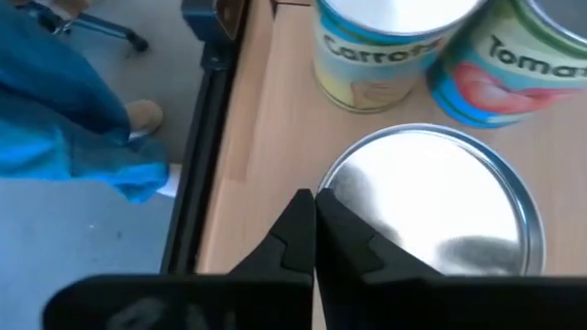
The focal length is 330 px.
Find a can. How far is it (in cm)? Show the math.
Position in the image: (420, 179)
Opposite edges: (359, 141), (544, 261)
Size in the image = √((544 - 359)² + (261 - 141)²) = 221 px
Actual size ≈ 7.3 cm
Distance from the camera = focal length · actual size / size in the image = 330 · 7.3 / 221 = 10.9 cm
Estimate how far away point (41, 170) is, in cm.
63.6
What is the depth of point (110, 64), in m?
1.199
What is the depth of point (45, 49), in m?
0.614
